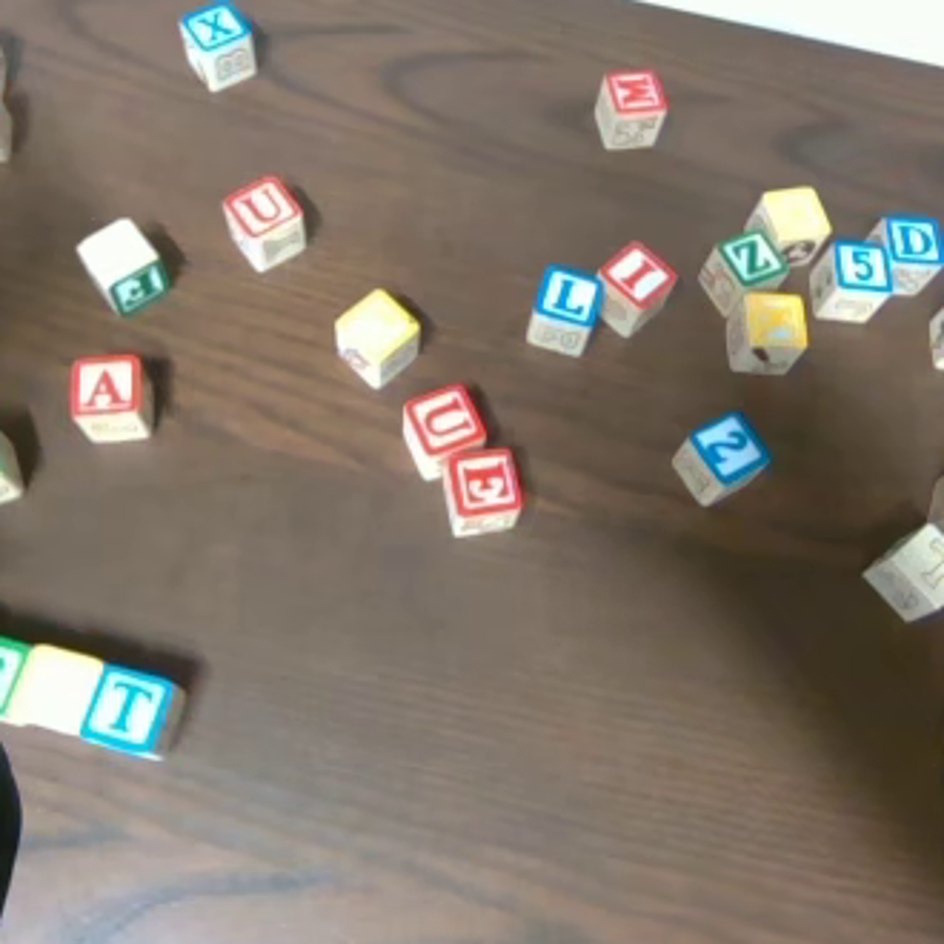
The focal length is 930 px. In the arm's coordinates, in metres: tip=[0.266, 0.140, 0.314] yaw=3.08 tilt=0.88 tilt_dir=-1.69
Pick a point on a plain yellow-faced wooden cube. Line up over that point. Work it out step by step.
Plain yellow-faced wooden cube: pixel (58, 682)
Going straight down, the gripper lands at: (409, 870)
Error right in the image ~ -0.144 m
Error up in the image ~ 0.066 m
Image right, in the arm's axes = (cos(yaw), sin(yaw)) = (cos(3.08), sin(3.08)) = (-0.998, 0.062)
Image up, in the arm's axes = (-sin(yaw), cos(yaw)) = (-0.062, -0.998)
Move = error right * image right + error up * image up = -0.144 * (-0.998, 0.062) + 0.066 * (-0.062, -0.998) = (0.140, -0.075) m
Target = tip + move = (0.266, 0.140) + (0.140, -0.075) = (0.406, 0.065) m
Length of the move = sqrt(0.140**2 + (-0.075)**2) = 0.159 m
Lined up before the move (within 0.02 m)? 0.159 >= 0.02, so no
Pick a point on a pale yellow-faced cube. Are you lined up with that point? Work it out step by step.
Pale yellow-faced cube: pixel (376, 327)
Going straight down, the gripper lands at: (409, 870)
Error right in the image ~ -0.024 m
Error up in the image ~ 0.237 m
Image right, in the arm's axes = (cos(yaw), sin(yaw)) = (cos(3.08), sin(3.08)) = (-0.998, 0.062)
Image up, in the arm's axes = (-sin(yaw), cos(yaw)) = (-0.062, -0.998)
Move = error right * image right + error up * image up = -0.024 * (-0.998, 0.062) + 0.237 * (-0.062, -0.998) = (0.009, -0.238) m
Target = tip + move = (0.266, 0.140) + (0.009, -0.238) = (0.275, -0.098) m
Length of the move = sqrt(0.009**2 + (-0.238)**2) = 0.238 m
Lined up (within 0.02 m)? 0.238 >= 0.02, so no
